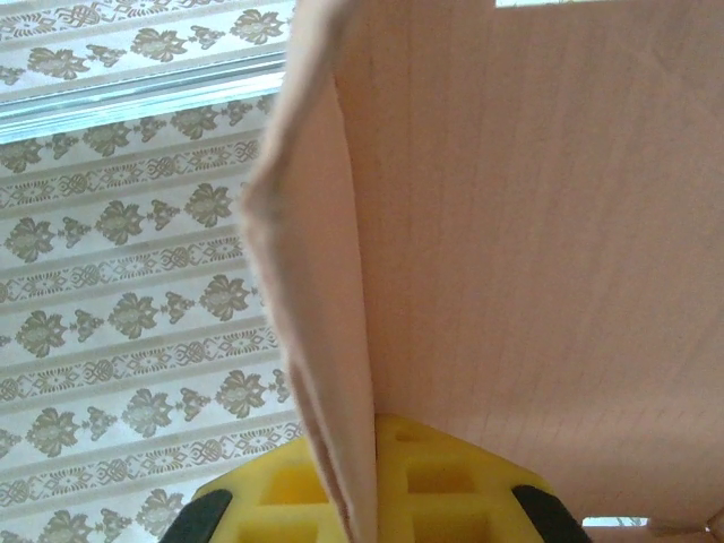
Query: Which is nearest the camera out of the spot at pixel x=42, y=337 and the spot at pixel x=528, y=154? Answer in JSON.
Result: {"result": "spot at pixel x=528, y=154"}
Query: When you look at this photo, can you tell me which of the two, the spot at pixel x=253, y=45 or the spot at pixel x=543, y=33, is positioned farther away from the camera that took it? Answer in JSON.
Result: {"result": "spot at pixel x=253, y=45"}
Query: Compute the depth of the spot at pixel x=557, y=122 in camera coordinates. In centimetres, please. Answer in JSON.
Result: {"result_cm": 7.7}
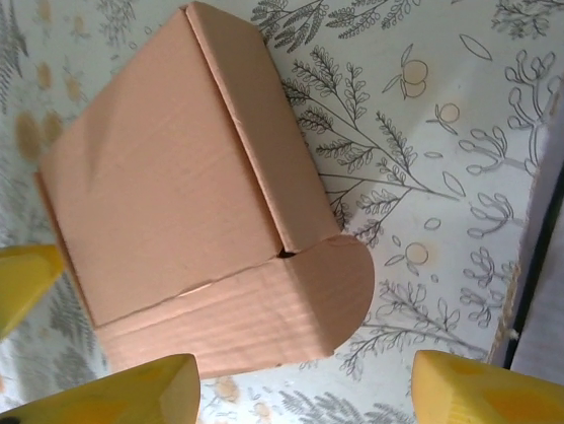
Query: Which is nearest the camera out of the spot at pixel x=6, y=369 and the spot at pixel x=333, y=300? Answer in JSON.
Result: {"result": "spot at pixel x=333, y=300"}
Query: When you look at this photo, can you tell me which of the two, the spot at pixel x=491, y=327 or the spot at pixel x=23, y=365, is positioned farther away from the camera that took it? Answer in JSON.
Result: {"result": "spot at pixel x=23, y=365"}
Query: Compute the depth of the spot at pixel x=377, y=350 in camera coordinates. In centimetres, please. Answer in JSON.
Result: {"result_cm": 17.2}
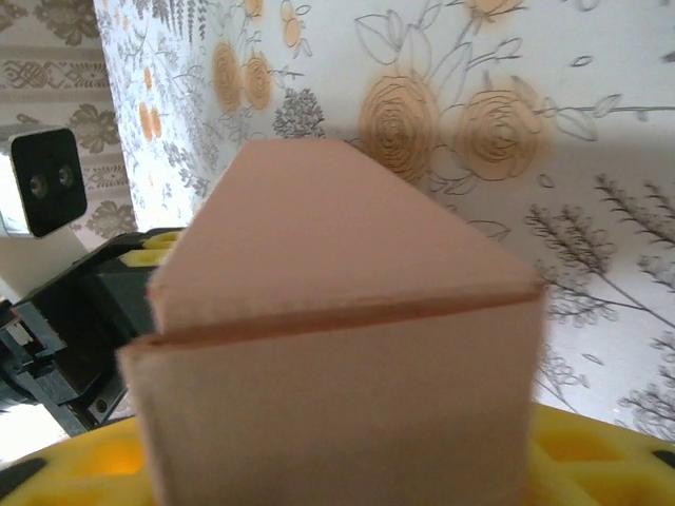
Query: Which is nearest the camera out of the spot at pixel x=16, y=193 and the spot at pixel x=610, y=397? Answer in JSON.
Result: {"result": "spot at pixel x=610, y=397"}
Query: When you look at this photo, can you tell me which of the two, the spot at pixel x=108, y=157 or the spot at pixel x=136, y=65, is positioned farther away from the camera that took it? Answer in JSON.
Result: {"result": "spot at pixel x=108, y=157"}
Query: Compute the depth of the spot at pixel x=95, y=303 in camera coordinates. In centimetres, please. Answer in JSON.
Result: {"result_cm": 18.0}
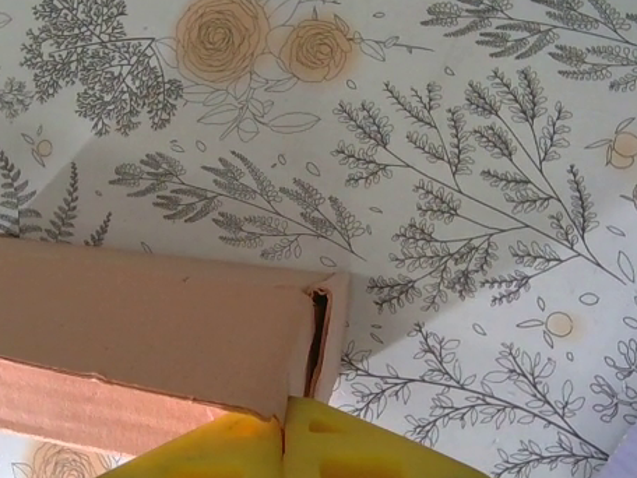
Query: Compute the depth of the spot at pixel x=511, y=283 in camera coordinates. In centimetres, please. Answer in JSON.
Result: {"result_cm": 20.7}
